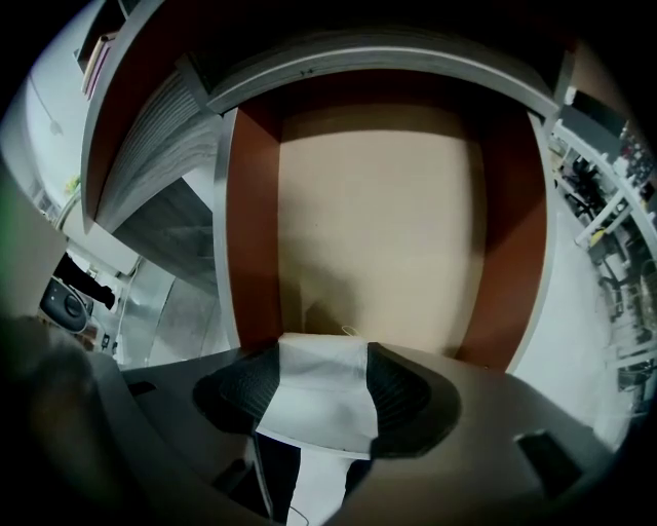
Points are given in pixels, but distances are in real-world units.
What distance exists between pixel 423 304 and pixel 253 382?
0.125m

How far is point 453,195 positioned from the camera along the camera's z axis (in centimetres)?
8.9

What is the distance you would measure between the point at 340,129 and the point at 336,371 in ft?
0.545

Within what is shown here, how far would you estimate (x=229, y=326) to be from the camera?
0.248 feet

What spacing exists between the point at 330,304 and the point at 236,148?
117 mm

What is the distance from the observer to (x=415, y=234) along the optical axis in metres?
0.100

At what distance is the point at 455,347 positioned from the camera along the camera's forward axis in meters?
0.111

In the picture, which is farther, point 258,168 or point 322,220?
point 322,220

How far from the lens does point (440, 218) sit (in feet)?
0.310

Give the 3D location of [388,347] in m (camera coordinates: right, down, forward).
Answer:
(0.036, 0.049, 0.081)

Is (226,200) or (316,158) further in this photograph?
(316,158)

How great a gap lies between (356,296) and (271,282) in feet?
0.212

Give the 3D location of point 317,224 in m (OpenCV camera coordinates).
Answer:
(-0.007, -0.029, 0.107)

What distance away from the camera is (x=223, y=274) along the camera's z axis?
0.228 feet

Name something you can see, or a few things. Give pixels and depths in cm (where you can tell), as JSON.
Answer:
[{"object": "small white packet", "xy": [313, 411]}, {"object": "open drawer", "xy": [381, 237], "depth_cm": 10.3}]

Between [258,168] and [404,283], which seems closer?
[258,168]

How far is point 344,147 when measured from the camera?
0.094 meters

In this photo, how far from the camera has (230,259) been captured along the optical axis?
0.069 m
